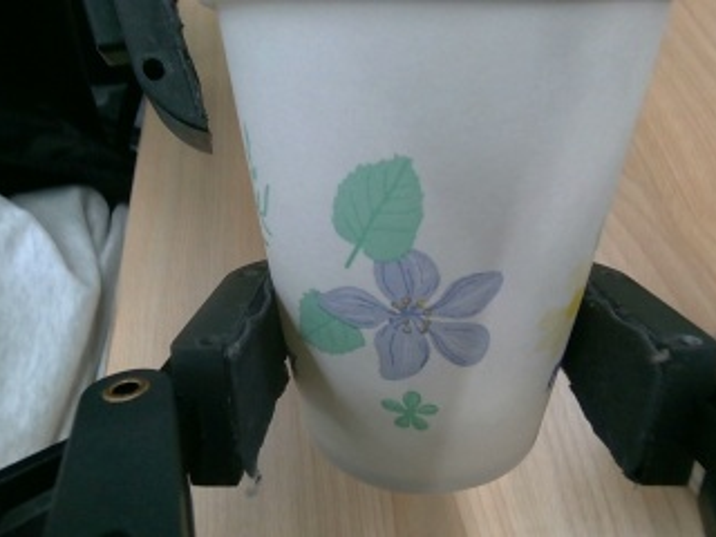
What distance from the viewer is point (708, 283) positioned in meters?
0.194

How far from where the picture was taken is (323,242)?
0.219 ft

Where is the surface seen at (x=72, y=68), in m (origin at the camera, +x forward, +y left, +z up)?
(0.287, 0.164, 0.116)

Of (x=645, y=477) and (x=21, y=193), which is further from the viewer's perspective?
(x=21, y=193)

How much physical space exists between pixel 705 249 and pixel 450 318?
19.2 centimetres

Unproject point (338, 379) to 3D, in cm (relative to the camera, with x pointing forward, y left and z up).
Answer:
(8.1, 0.3, -1.8)

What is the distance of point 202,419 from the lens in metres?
0.070

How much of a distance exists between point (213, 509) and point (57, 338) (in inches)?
4.13

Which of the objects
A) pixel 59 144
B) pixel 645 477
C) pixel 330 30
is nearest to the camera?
pixel 330 30

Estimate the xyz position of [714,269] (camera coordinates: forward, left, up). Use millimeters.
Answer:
(196, -150, -1)

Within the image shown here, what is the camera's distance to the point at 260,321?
0.257 feet

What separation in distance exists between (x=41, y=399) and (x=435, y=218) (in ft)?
0.672

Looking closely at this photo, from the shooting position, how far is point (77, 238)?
0.874 ft

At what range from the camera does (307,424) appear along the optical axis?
101 mm

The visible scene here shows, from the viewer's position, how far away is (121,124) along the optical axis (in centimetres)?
31.5

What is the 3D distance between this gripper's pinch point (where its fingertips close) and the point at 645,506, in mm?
119

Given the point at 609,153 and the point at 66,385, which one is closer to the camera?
the point at 609,153

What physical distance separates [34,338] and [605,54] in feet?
0.787

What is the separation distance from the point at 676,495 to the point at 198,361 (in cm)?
17.0

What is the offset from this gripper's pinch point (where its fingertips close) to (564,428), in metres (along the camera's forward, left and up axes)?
(0.063, -0.062, -0.052)

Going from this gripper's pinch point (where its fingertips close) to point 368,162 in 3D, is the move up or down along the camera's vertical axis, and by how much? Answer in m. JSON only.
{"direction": "up", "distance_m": 0.019}

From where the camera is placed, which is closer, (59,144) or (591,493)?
(591,493)

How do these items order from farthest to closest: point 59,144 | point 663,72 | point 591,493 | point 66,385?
point 59,144 → point 663,72 → point 66,385 → point 591,493

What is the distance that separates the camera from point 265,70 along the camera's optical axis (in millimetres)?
58

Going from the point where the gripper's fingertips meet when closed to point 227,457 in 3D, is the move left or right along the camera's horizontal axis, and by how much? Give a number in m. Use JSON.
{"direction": "left", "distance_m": 0.033}

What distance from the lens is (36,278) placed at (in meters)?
0.233

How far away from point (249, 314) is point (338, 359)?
16mm
